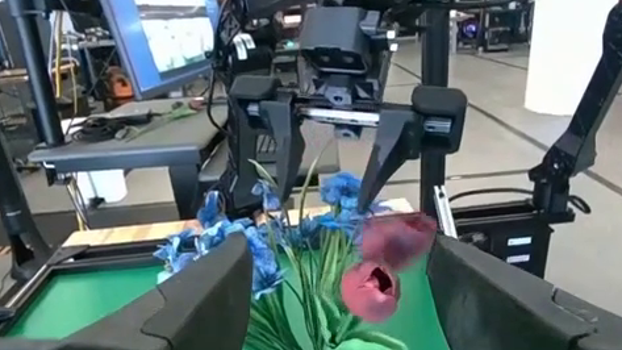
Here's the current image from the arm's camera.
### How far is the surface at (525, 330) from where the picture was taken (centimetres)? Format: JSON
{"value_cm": 6.7}

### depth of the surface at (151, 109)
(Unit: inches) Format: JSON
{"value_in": 53.3}

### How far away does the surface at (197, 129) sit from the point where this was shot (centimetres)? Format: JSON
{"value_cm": 116.6}

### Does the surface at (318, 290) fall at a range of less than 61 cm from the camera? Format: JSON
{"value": true}

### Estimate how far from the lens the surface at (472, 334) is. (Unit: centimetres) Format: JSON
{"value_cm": 8.4}

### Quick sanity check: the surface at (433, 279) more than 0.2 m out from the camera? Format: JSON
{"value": false}

